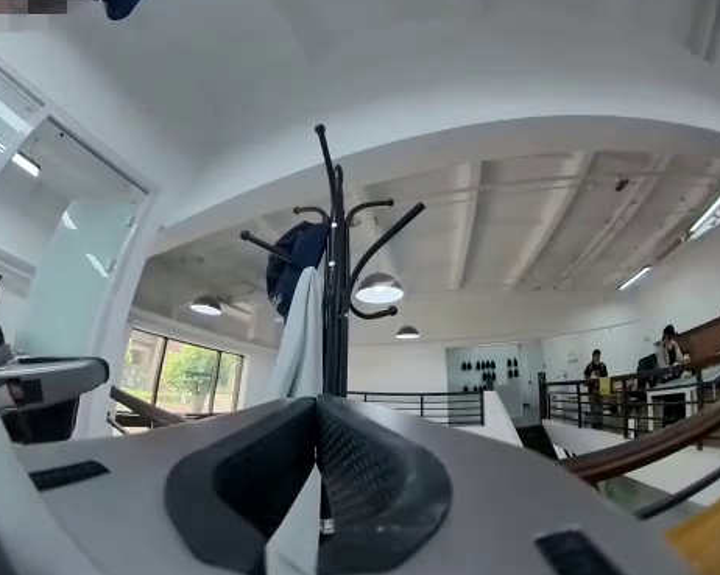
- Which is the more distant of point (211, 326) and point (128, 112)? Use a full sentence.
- Of point (211, 326) and point (128, 112), the more remote from the camera is point (211, 326).
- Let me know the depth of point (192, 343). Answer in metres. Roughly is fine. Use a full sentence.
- The distance between the camera and point (192, 343) comes out to 4.3 meters.
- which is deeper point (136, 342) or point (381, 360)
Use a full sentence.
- Checking point (136, 342) against point (381, 360), the farther from the camera turns out to be point (381, 360).
